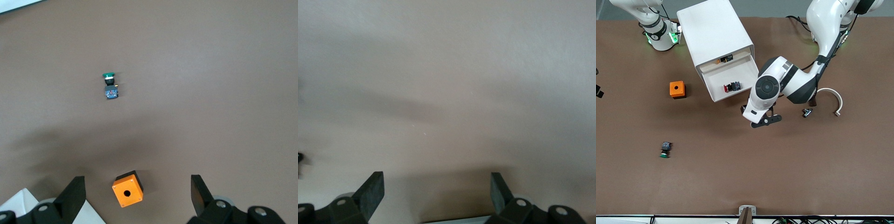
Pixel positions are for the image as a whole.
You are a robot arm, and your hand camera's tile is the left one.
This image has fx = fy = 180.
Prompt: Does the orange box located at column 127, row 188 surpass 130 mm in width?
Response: no

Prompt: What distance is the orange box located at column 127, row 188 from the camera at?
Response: Looks like 55.8 cm.

